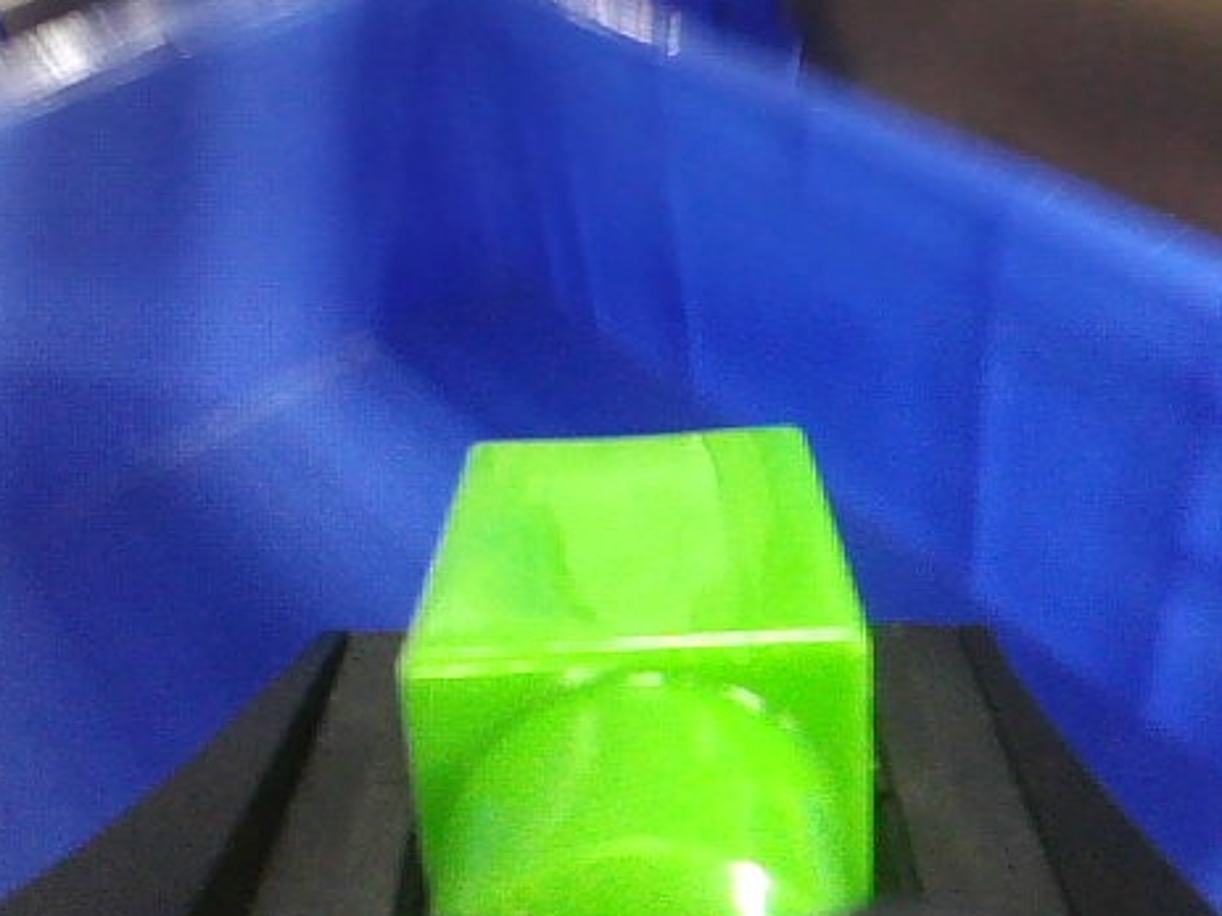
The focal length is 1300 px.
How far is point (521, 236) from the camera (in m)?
0.565
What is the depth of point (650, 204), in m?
0.473
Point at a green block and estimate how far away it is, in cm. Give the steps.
Position in the image: (640, 653)
Endpoints: (413, 750), (869, 725)
Size in the image = sqrt((869 - 413)^2 + (750 - 725)^2) = 457 px
Physical size ≈ 3.2 cm
Distance = focal length * physical size / size in the image = 1300 * 3.2 / 457 = 9.1 cm
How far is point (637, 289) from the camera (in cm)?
51.4
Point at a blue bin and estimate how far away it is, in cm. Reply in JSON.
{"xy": [175, 326], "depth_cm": 49.9}
